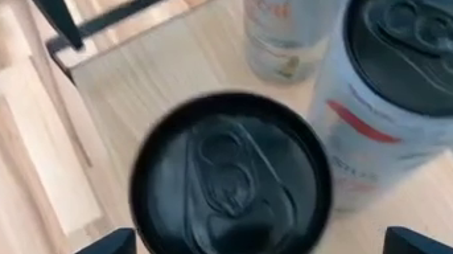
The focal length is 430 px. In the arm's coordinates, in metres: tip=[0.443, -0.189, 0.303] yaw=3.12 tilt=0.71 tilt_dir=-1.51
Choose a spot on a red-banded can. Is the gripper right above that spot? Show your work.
Red-banded can: pixel (427, 48)
Where the gripper would land: (267, 243)
Gap right in the image: about 0.048 m
Gap up in the image: about 0.055 m
Image right, in the arm's axes = (cos(yaw), sin(yaw)) = (cos(3.12), sin(3.12)) = (-1.000, 0.022)
Image up, in the arm's axes = (-sin(yaw), cos(yaw)) = (-0.022, -1.000)
Move = gap right * image right + gap up * image up = 0.048 * (-1.000, 0.022) + 0.055 * (-0.022, -1.000) = (-0.049, -0.054) m
New position = tip + move = (0.443, -0.189) + (-0.049, -0.054) = (0.394, -0.243) m
Distance to move = sqrt((-0.049)^2 + (-0.054)^2) = 0.073 m
Lined up (within 0.02 m)? 0.073 >= 0.02, so no
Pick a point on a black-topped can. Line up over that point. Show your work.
Black-topped can: pixel (231, 187)
Where the gripper would land: (267, 243)
Gap right in the image: about -0.009 m
Gap up in the image: about 0.015 m
Image right, in the arm's axes = (cos(yaw), sin(yaw)) = (cos(3.12), sin(3.12)) = (-1.000, 0.022)
Image up, in the arm's axes = (-sin(yaw), cos(yaw)) = (-0.022, -1.000)
Move = gap right * image right + gap up * image up = -0.009 * (-1.000, 0.022) + 0.015 * (-0.022, -1.000) = (0.009, -0.015) m
New position = tip + move = (0.443, -0.189) + (0.009, -0.015) = (0.452, -0.204) m
Distance to move = sqrt(0.009^2 + (-0.015)^2) = 0.017 m
Lined up before moving (within 0.02 m)? 0.017 < 0.02, so yes
